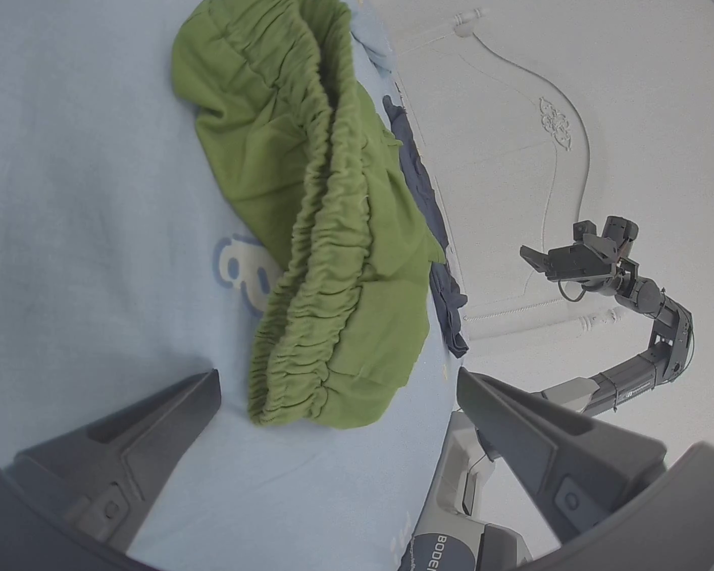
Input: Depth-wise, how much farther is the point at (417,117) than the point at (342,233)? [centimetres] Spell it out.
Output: eighty-five centimetres
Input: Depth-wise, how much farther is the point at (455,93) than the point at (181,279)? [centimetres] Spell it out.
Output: seventy-eight centimetres
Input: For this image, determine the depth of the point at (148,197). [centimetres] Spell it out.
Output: seven centimetres
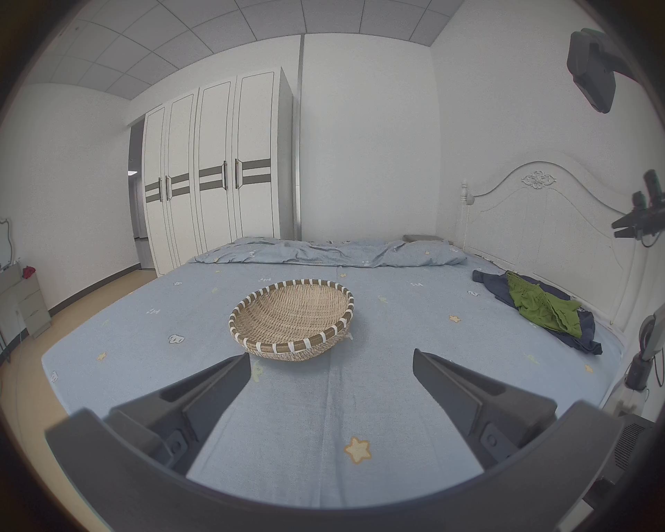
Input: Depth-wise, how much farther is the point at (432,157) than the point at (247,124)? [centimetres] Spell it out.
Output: fifty-two centimetres
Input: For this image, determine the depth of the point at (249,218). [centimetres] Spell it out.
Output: one hundred thirty-five centimetres
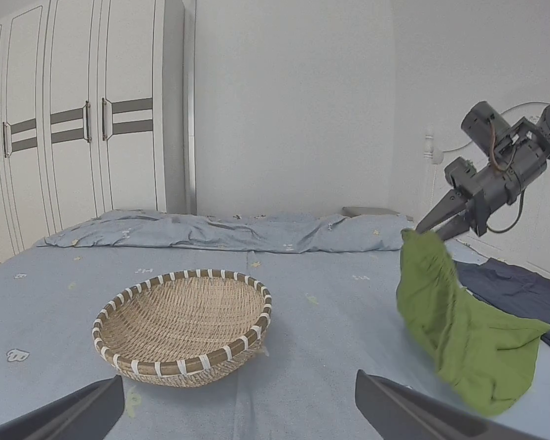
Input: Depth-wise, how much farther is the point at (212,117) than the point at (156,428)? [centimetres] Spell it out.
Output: one hundred fifty-six centimetres
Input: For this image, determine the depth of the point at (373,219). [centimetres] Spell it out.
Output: one hundred thirteen centimetres
